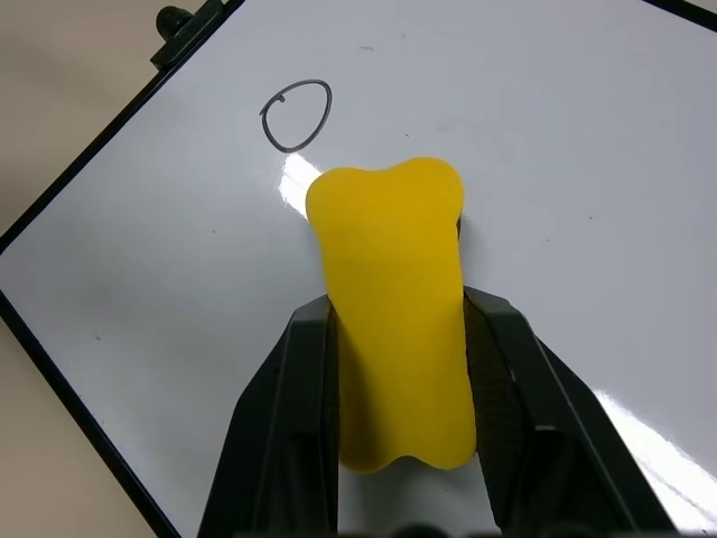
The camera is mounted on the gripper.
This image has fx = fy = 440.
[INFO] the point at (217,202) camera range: 12.9cm
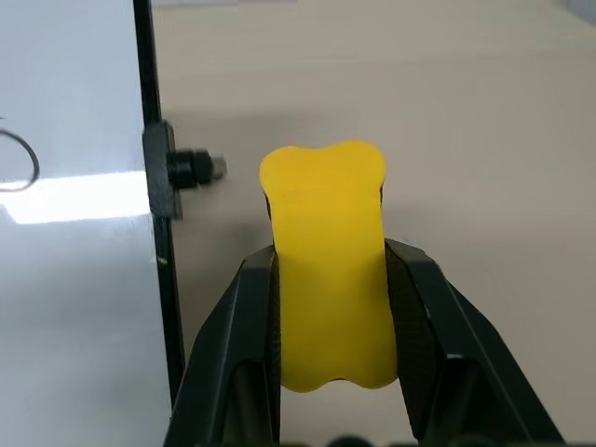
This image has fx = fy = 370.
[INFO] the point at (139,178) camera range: 11.8cm
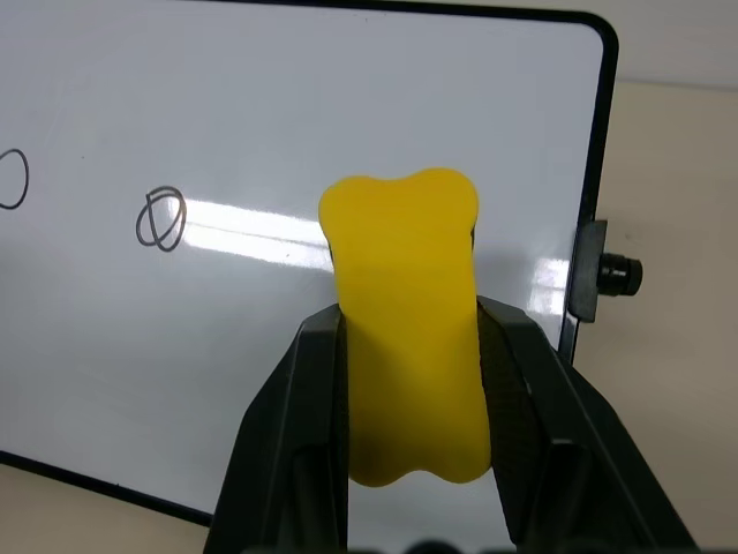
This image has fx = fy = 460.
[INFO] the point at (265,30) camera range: 16.3cm
